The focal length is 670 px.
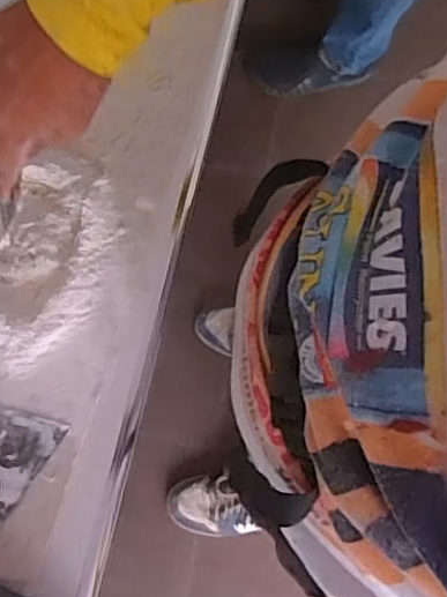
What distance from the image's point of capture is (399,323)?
297 mm

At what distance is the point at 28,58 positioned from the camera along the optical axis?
0.349 meters

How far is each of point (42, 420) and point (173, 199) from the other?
0.210 meters

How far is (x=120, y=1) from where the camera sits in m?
0.340

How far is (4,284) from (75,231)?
73 mm

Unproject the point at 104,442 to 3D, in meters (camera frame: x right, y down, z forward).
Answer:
(-0.096, 0.111, 0.525)

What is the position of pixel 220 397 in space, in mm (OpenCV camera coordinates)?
(-17, 204, 1449)

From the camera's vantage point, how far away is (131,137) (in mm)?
573

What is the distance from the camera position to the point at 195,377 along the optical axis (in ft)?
4.743

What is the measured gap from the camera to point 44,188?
551 mm

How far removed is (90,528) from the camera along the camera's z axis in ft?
1.673

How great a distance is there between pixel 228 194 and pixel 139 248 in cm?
104.7

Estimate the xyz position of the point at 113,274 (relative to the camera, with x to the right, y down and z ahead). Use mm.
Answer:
(-92, -22, 540)

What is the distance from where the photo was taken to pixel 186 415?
4.638 ft

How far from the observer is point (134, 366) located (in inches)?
21.42

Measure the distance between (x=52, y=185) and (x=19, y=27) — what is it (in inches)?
8.21
